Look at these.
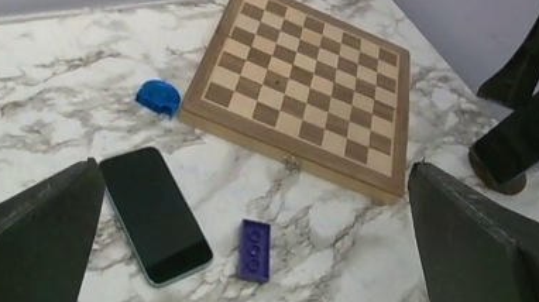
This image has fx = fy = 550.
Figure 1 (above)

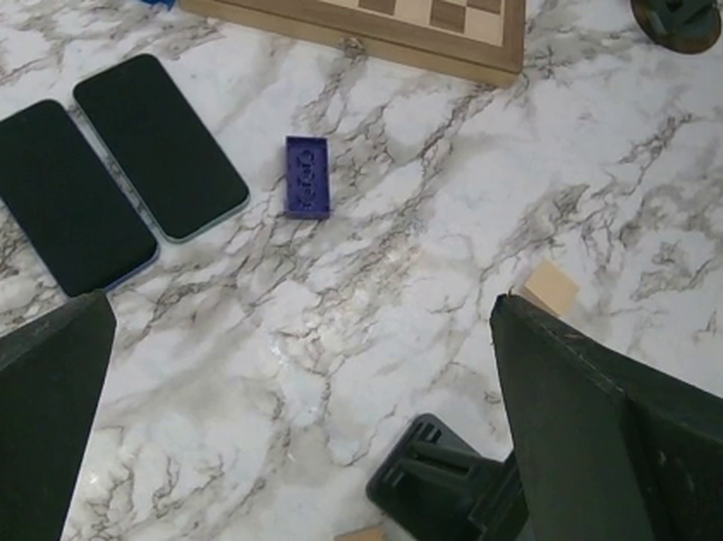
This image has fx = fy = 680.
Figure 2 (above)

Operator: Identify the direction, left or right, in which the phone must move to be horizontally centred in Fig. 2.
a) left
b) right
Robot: b)
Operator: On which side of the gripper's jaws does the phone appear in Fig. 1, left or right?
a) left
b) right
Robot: a)
